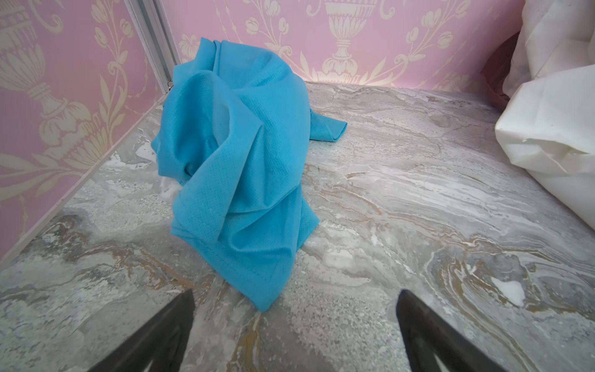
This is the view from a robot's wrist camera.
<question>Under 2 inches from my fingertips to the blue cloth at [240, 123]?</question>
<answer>No.</answer>
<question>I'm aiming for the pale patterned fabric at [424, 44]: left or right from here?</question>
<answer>Right.</answer>
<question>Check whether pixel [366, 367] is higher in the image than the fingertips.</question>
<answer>No.</answer>
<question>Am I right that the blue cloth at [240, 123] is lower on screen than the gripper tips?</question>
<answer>No.</answer>
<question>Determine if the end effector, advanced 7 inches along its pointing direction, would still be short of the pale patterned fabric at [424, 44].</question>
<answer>Yes.</answer>
